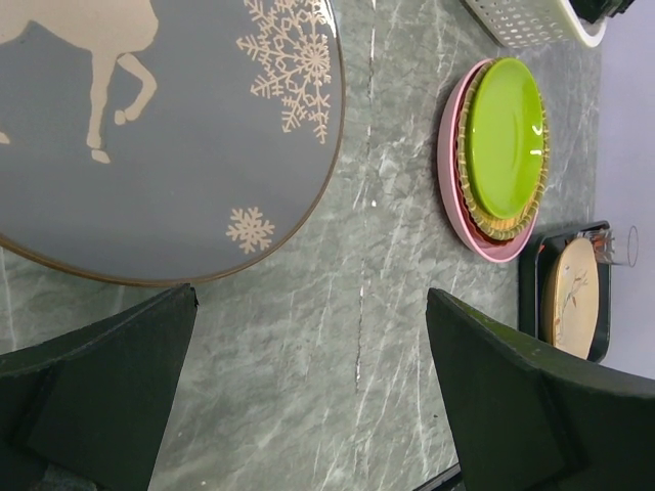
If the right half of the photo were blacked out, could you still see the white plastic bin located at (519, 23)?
no
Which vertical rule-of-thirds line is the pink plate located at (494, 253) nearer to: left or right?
right
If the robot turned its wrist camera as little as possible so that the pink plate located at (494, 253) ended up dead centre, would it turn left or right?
right
